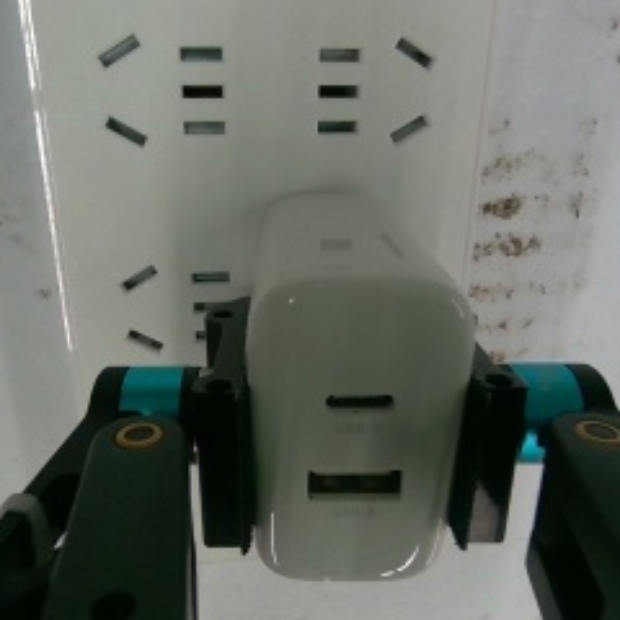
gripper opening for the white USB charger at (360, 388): 29mm
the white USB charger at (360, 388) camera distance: 75mm
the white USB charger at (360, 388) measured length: 69mm
